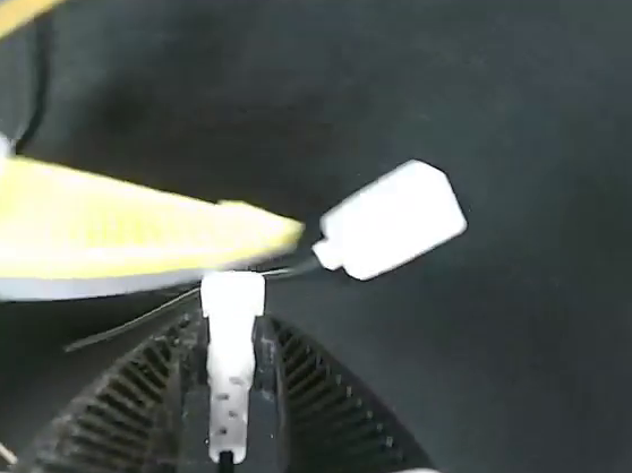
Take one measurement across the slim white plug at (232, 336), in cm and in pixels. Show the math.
Physical size ≈ 4.6 cm
Edges: (232, 272), (232, 453)
Size in pixels = 453 - 272 = 181 px
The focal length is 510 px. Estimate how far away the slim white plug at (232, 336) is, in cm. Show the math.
Depth = focal length × physical size / size in pixels = 510 × 4.6 / 181 = 13.0 cm
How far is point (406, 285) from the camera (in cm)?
23.7
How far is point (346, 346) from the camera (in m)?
0.247
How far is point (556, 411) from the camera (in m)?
0.260
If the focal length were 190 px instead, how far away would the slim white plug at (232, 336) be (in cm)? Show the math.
Depth = focal length × physical size / size in pixels = 190 × 4.6 / 181 = 4.8 cm
